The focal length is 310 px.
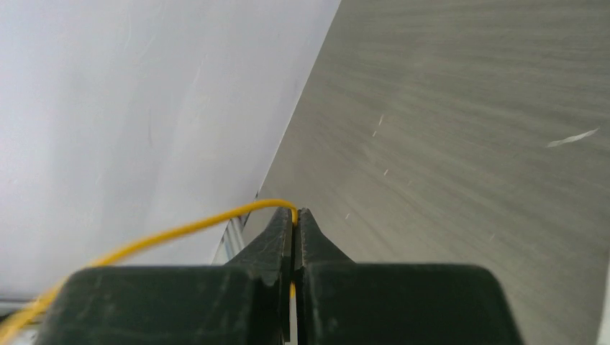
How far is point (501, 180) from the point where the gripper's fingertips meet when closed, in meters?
0.171

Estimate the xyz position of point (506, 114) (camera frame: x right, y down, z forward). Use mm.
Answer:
(158, -48, 236)

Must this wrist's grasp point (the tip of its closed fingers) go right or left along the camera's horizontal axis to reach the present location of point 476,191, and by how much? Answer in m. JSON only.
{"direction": "right", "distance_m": 0.140}

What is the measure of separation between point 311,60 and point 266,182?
0.874ft

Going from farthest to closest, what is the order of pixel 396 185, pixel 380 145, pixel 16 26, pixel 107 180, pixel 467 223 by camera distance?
pixel 107 180
pixel 16 26
pixel 380 145
pixel 396 185
pixel 467 223

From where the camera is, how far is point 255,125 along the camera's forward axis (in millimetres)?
658

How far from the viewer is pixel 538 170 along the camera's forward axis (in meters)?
0.208

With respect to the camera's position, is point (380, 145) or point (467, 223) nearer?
point (467, 223)

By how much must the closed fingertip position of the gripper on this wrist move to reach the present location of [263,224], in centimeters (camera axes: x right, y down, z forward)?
(-6.6, 7.1, 42.6)

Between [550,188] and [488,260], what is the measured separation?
0.063m

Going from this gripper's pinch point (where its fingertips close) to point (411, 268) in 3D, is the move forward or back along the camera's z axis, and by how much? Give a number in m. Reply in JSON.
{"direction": "back", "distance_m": 0.114}

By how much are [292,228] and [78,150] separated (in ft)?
1.998

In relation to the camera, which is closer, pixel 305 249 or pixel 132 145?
pixel 305 249

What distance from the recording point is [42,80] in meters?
0.502

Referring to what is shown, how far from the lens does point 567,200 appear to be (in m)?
0.191

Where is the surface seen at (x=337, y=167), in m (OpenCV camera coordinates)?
(0.049, -0.012, 0.415)

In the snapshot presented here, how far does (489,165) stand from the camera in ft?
0.782

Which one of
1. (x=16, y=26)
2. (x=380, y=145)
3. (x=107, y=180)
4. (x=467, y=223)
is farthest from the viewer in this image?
(x=107, y=180)

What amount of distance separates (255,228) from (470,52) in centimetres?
45.6

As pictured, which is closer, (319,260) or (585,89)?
(319,260)

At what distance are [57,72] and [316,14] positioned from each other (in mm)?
465

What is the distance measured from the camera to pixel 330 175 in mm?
425

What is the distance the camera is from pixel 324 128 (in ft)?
1.537

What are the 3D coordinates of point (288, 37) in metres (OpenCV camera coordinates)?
(-0.026, -0.271, 0.604)

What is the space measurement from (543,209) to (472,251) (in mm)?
56

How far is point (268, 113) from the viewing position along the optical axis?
0.656 meters

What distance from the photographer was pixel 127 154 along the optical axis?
0.595 meters
